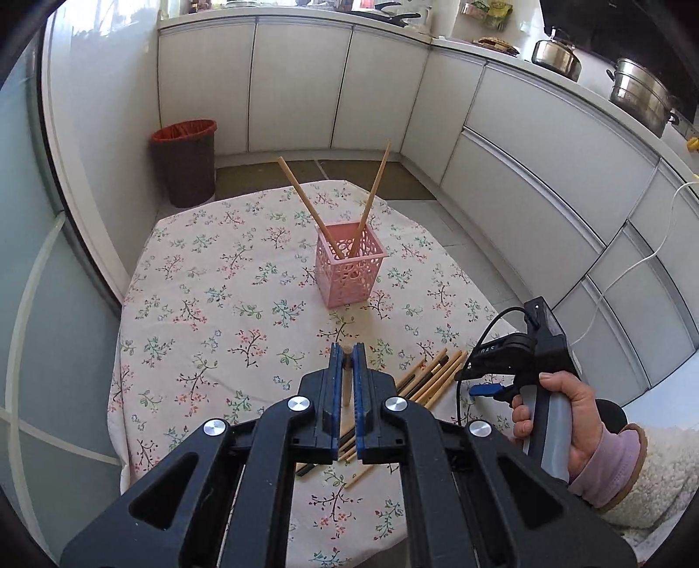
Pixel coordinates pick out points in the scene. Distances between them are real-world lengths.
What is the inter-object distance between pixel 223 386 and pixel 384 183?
117.6 cm

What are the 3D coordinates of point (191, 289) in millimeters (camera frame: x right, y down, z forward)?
(-247, 6, 371)

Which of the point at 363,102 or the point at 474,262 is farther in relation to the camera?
the point at 363,102

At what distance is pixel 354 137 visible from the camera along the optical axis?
3.999 ft

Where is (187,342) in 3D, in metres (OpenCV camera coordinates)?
(-0.220, 0.078, 0.313)

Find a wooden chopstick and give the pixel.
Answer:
(346, 380)

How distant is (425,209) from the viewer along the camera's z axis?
114.4 centimetres

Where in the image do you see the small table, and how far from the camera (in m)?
(210, 306), 0.357 m

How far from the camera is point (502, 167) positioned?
31.03 inches

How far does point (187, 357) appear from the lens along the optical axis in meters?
0.300

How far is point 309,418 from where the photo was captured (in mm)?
76

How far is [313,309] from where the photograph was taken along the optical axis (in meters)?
0.390

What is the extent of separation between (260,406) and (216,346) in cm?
10.2

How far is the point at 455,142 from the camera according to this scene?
3.171 ft

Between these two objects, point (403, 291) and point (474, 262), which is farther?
point (474, 262)

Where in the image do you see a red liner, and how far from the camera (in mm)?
(186, 130), 808 mm

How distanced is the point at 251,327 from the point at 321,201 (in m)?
0.324

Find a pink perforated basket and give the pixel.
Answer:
(351, 269)

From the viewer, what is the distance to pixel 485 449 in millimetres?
55

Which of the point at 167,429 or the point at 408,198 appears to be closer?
the point at 167,429

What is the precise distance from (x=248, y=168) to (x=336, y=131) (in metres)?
0.460
